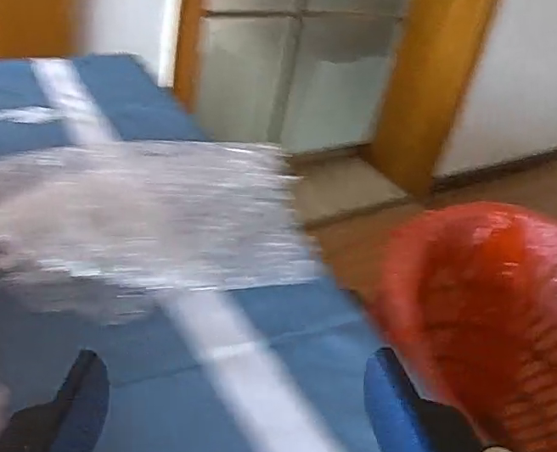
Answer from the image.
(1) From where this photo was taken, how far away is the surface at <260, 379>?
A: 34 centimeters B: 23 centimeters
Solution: B
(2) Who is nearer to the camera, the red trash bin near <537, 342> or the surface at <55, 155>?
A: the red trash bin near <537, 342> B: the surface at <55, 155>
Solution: B
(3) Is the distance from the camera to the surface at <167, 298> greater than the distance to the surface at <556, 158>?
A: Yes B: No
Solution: B
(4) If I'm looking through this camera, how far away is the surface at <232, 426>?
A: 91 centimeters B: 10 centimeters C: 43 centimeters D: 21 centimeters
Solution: D
